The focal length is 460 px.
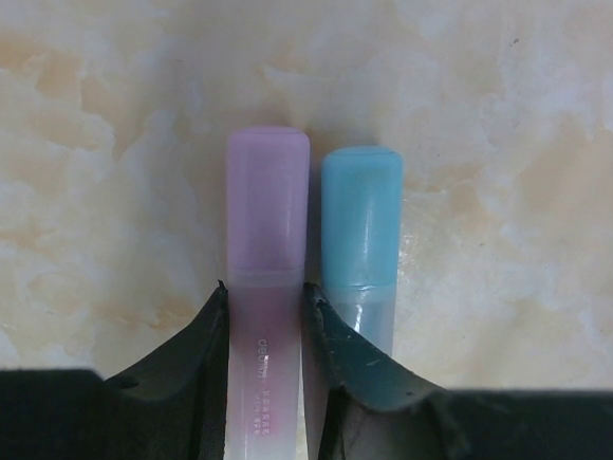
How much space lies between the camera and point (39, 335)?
145 millimetres

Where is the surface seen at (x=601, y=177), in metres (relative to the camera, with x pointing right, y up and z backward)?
(0.099, 0.018, -0.162)

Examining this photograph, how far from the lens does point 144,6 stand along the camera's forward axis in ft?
0.42

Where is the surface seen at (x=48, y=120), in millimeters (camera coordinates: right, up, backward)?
(-77, 33, -130)

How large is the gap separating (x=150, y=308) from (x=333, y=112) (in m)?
0.09

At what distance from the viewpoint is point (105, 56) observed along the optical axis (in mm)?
128

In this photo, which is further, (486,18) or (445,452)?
(486,18)

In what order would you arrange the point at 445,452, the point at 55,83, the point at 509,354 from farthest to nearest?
1. the point at 509,354
2. the point at 55,83
3. the point at 445,452

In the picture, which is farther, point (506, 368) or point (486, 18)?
point (506, 368)

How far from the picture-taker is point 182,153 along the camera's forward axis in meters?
0.14

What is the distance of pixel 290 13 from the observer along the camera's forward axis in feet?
0.44

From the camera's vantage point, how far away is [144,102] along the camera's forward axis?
0.13 metres

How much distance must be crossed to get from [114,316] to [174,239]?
0.03 m

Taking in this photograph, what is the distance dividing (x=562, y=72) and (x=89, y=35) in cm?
14.5

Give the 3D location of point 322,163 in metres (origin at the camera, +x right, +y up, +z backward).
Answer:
(0.004, 0.019, -0.134)

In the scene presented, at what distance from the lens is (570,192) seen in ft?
0.53

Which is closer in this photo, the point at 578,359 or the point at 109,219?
the point at 109,219

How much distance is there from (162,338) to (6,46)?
0.10 meters

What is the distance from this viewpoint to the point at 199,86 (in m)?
0.13

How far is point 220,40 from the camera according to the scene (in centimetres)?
13.3

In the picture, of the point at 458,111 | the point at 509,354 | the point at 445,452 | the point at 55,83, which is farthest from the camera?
the point at 509,354

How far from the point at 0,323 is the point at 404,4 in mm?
162

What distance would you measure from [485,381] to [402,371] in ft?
0.36
